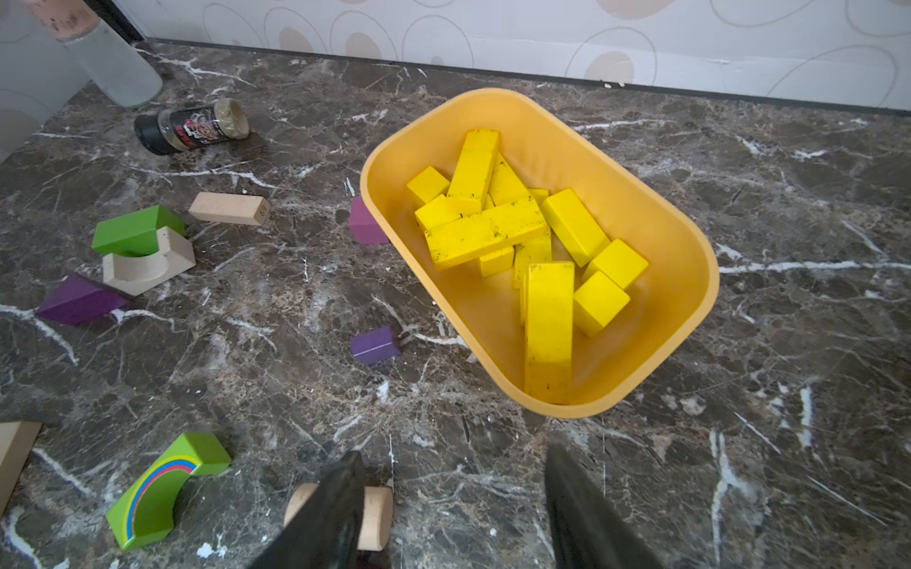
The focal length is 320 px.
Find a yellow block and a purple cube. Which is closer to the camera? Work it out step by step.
Yellow block: pixel (567, 216), depth ~ 26.4 cm
Purple cube: pixel (375, 346), depth ~ 23.1 cm
Depths: 23.1 < 26.4
Answer: purple cube
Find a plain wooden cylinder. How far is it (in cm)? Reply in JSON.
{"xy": [377, 494], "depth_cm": 19.6}
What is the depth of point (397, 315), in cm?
27.2
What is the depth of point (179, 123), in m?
0.352
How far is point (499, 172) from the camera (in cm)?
29.0
